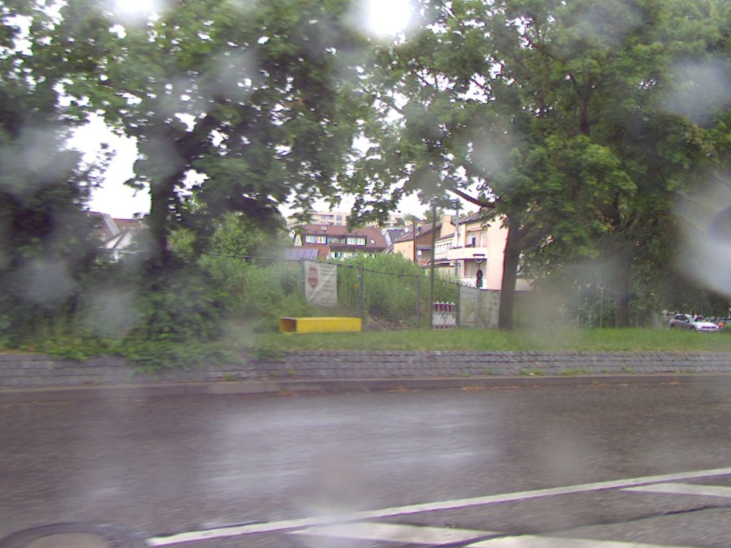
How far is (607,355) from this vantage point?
12.0m

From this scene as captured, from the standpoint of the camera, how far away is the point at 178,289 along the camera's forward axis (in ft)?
29.8

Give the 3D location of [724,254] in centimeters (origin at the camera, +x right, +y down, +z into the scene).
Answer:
(1094, -58, 2357)

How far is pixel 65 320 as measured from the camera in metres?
8.01

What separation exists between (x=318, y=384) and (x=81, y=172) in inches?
161

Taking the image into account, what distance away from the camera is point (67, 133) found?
8458 mm

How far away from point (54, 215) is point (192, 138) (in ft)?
6.49

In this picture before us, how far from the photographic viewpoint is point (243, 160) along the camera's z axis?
7.78m

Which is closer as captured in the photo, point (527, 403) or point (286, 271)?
point (527, 403)

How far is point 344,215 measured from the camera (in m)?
14.7

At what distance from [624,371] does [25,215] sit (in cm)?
913

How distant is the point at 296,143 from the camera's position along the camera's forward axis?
966 cm

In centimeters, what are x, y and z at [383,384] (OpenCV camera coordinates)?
(21, 138, 923)

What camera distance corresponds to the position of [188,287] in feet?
29.8

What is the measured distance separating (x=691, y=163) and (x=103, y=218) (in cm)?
1287

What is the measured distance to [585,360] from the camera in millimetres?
11640

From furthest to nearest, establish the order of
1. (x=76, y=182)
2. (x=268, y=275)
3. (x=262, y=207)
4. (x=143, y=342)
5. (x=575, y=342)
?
(x=268, y=275)
(x=575, y=342)
(x=262, y=207)
(x=76, y=182)
(x=143, y=342)

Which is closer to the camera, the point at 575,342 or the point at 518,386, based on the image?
the point at 518,386

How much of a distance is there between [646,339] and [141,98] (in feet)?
32.2

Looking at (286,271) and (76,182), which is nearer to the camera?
(76,182)

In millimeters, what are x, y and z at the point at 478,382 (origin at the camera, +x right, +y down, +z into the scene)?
(1477, 1403, 9754)

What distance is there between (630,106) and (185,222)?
999cm

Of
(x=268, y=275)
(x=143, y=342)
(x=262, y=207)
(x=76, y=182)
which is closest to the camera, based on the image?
(x=143, y=342)
